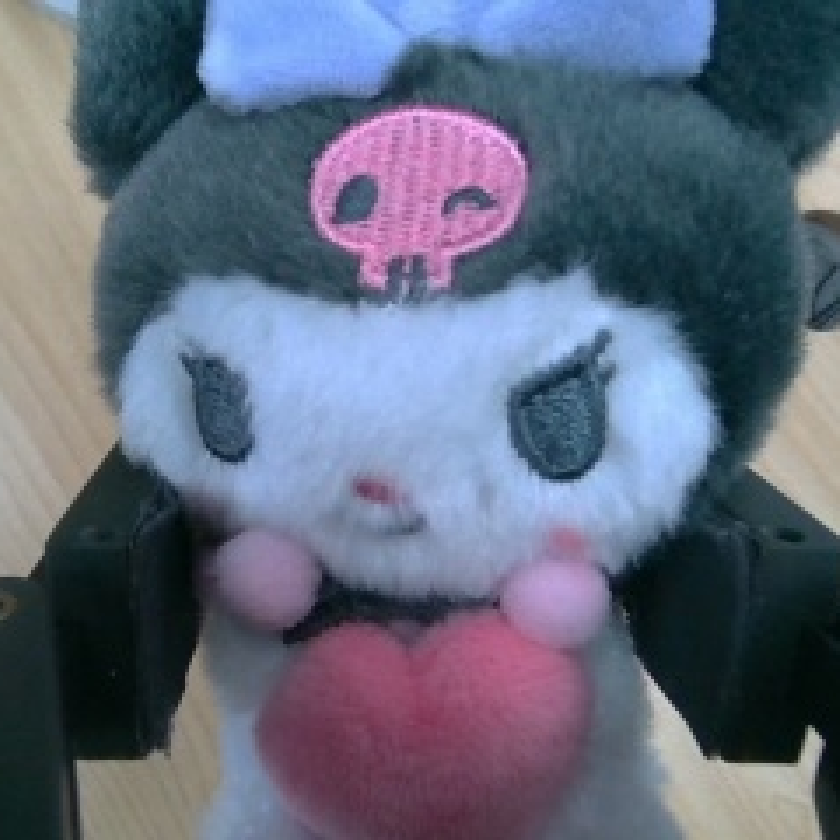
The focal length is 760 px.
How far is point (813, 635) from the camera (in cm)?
7.2
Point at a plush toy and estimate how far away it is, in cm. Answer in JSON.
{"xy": [456, 260], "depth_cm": 6.8}
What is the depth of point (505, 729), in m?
0.07
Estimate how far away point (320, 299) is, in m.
0.07
